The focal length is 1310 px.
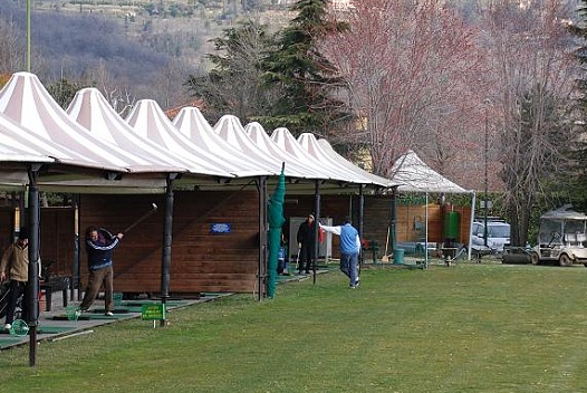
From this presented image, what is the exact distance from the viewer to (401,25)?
2088 inches

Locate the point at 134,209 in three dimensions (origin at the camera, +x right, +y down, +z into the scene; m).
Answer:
(-3.31, 0.27, 27.30)

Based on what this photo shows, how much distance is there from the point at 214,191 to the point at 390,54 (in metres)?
25.1

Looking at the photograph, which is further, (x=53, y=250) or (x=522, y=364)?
(x=53, y=250)

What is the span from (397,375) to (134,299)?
13353mm

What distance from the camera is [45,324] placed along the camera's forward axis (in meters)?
22.7

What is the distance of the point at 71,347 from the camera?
62.3 ft

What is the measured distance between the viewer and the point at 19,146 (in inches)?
718

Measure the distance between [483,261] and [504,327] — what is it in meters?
25.9

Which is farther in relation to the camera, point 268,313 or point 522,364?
point 268,313

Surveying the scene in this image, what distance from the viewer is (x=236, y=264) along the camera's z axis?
2758 cm

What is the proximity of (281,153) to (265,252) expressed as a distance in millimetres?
8594

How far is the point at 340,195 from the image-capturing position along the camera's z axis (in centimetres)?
4383

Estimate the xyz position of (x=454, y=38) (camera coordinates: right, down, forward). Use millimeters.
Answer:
(6637, -6500, 53673)

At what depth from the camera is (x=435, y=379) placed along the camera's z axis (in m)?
15.6

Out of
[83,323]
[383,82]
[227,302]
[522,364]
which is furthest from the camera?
[383,82]

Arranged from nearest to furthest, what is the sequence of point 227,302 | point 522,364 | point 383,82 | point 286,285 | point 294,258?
1. point 522,364
2. point 227,302
3. point 286,285
4. point 294,258
5. point 383,82

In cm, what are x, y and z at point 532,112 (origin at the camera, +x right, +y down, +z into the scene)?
(1041, -366, 5668)

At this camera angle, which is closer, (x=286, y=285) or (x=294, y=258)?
(x=286, y=285)

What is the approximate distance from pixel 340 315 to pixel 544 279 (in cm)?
1329

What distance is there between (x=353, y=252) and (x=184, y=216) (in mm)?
5676

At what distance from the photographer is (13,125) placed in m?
20.0

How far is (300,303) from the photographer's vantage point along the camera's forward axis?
1061 inches
